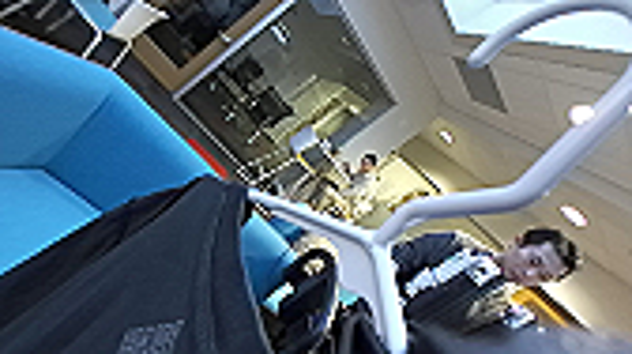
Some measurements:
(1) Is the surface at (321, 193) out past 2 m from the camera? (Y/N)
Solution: Y
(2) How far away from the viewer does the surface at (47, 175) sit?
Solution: Somewhere near 0.93 m.
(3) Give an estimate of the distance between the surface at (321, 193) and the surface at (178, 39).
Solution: ~2.26 m
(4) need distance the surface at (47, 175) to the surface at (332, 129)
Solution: Around 3.56 m, point to point.
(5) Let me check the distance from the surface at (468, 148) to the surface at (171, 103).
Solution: It's about 3.75 m.
